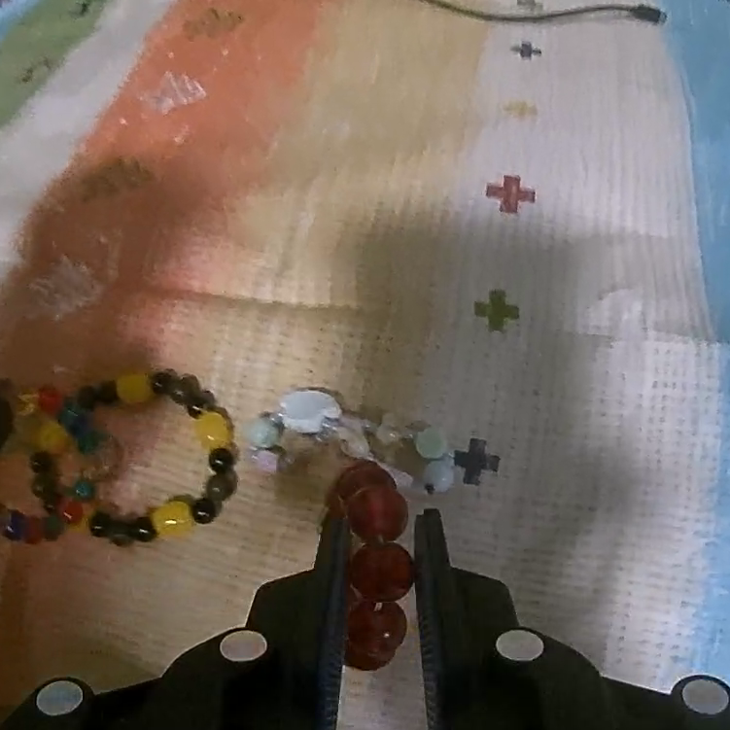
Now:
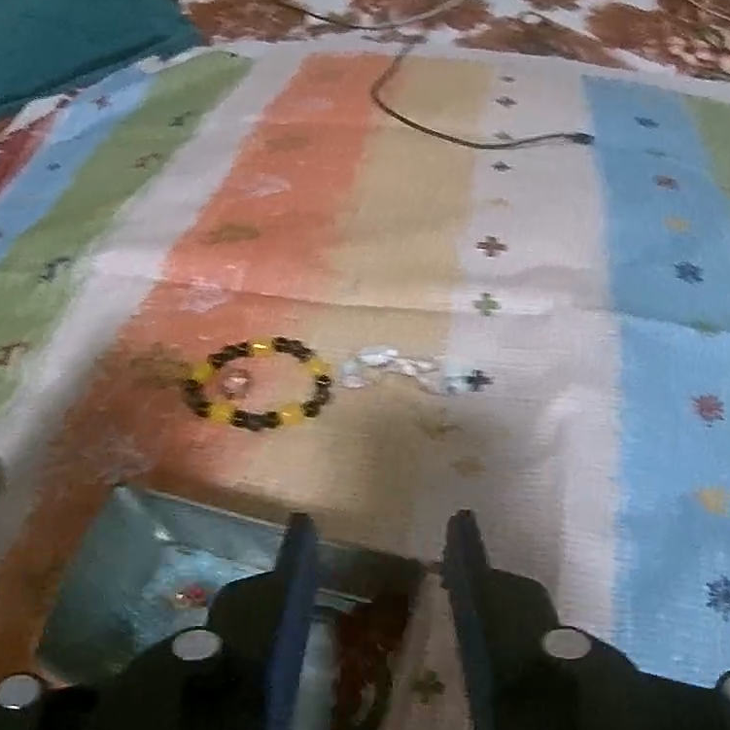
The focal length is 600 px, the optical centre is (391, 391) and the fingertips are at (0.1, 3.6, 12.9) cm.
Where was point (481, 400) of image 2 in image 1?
[484, 504]
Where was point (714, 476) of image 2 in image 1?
out of view
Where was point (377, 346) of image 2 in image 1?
[313, 392]
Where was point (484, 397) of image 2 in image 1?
[488, 497]
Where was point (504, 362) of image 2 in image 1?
[525, 426]
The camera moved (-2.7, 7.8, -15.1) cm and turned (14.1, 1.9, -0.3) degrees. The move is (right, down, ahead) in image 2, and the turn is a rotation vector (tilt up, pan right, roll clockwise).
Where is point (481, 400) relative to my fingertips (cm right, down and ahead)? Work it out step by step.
Match in image 1: (484, 504)
Lens distortion: small
Corrected for the turn = (484, 504) rotated by (-14.1, -1.9, 0.3) degrees = (469, 667)
Disparity in y = 667 - 400 = 267 px
Pixels from centre = 667 - 391 = 276 px
Depth = (focal length * move down - pixels from centre * move ahead) / disparity = (600 * 7.8 - 276 * (-15.1)) / 267 = (4680 - (-4167.6)) / 267 = 8847.6 / 267 = 33.1 cm
Right of the camera = (x - centre x) * depth / focal length = (481 - 391) * 33.1 / 600 = 5.0 cm
Down from the camera = (y - centre y) * depth / focal length = (400 - 391) * 33.1 / 600 = 0.5 cm
From the fingertips = (right, down, depth) - fingertips = (5.0, 0.5, 33.1) - (0.1, 3.6, 12.9) = (4.9, -3.1, 20.2) cm
Between the fingers? no
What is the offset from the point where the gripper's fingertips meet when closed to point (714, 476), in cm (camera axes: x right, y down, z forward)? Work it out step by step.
Match in image 1: out of view, so can't triangulate
Estimated depth ~ 28.7 cm
Right of the camera ~ 17.4 cm
Down from the camera ~ 4.6 cm
From the fingertips = (right, down, depth) - fingertips = (17.4, 4.6, 28.7) - (0.1, 3.6, 12.9) = (17.3, 1.0, 15.8) cm
Between the fingers? no
